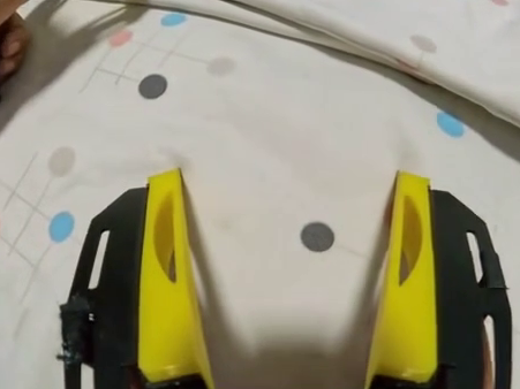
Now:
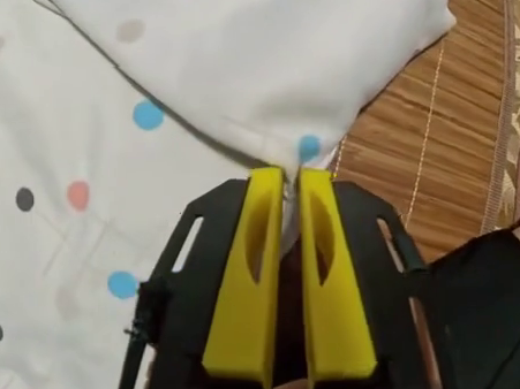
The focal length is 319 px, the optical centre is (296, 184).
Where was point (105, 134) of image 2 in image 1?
[415, 147]
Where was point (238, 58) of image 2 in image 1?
[515, 68]
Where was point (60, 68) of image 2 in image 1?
[330, 87]
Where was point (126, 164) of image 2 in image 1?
[448, 174]
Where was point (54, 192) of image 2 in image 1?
[370, 219]
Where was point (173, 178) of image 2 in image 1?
[495, 182]
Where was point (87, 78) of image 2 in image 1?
[370, 95]
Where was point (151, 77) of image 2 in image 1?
[453, 87]
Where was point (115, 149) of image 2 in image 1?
[432, 160]
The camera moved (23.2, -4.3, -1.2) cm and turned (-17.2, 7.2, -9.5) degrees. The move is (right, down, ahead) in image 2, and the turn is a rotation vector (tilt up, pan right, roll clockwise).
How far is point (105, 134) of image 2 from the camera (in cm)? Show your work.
Match in image 1: (415, 147)
Lens distortion: too large to triangulate
Depth by eye ≈ 24.0 cm
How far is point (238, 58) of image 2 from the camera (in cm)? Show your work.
Match in image 1: (515, 68)
Lens distortion: too large to triangulate
Depth by eye ≈ 23.4 cm
